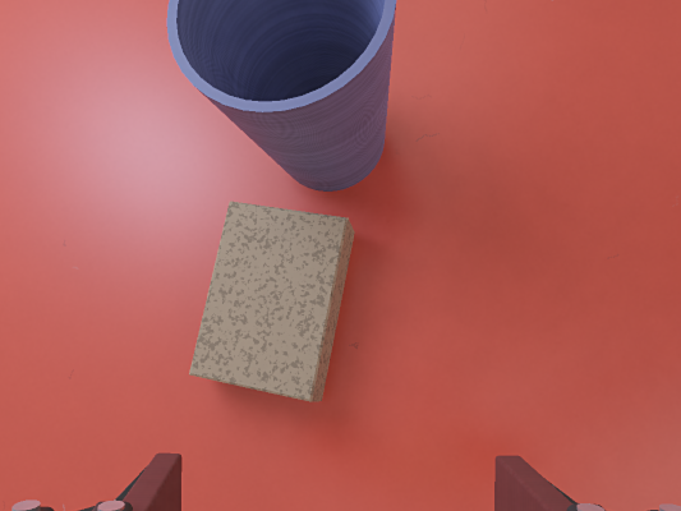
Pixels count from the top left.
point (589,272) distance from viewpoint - 9.1 inches.
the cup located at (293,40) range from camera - 8.8 inches.
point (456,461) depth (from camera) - 8.7 inches.
